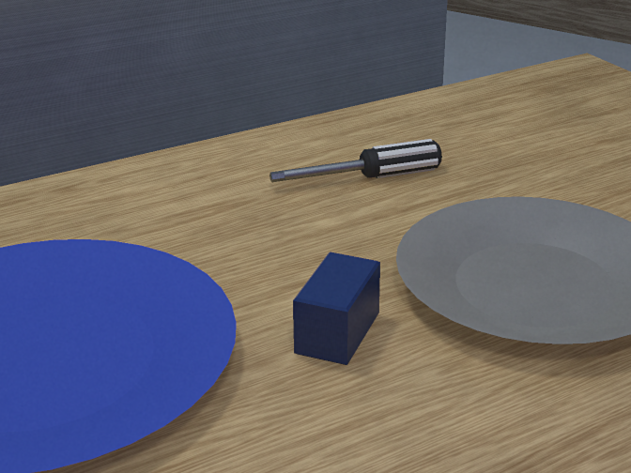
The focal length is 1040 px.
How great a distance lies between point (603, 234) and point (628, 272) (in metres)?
0.044

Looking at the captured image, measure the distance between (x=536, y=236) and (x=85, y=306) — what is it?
306 millimetres

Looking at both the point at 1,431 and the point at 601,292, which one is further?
the point at 601,292

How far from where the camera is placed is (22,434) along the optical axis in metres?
0.546

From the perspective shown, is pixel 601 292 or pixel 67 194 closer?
pixel 601 292

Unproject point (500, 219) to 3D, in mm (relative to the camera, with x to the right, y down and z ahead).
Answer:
(130, -12, 727)

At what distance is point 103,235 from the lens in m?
0.738

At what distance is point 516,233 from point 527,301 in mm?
82

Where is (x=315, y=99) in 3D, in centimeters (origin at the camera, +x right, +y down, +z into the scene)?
(0.0, -16.3, 123.4)

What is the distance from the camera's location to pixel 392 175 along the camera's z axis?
81.2 centimetres

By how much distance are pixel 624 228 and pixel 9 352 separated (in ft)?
1.328

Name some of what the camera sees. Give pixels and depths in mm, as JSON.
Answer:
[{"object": "block", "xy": [336, 308], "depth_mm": 584}, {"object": "screwdriver", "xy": [377, 161], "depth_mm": 798}, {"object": "plate", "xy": [539, 270], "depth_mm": 683}]

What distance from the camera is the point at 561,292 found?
660mm

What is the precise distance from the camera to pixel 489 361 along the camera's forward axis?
0.603m

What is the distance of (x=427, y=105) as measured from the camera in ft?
3.085

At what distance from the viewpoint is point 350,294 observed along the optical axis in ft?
1.952

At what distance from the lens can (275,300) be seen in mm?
662

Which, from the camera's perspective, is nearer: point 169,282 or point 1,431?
point 1,431
